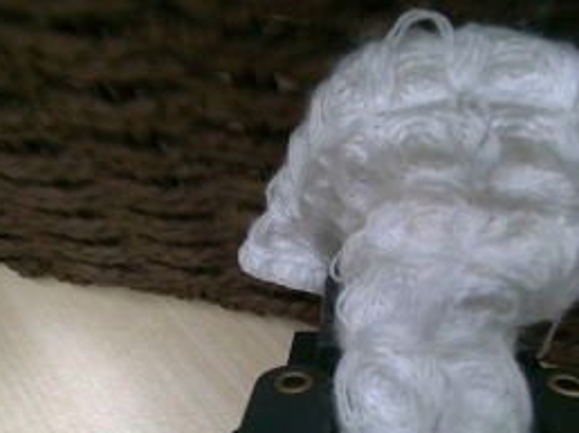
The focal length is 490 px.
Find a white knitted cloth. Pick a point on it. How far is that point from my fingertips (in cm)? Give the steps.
Where the fingertips would meet: at (392, 297), depth ≈ 11.2 cm
White knitted cloth: at (452, 185), depth ≈ 6.5 cm
Ahead = object depth − fingertip depth = 6.5 − 11.2 = -4.7 cm
Right of the fingertips ≈ 0.4 cm
Down from the fingertips ≈ -1.8 cm
Straight-line distance = √(ahead² + right² + down²) = √((-4.7)² + 0.4² + (-1.8)²) = 5.0 cm
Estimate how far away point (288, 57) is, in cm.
6.6
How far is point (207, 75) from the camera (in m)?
0.070
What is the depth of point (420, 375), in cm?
6.6
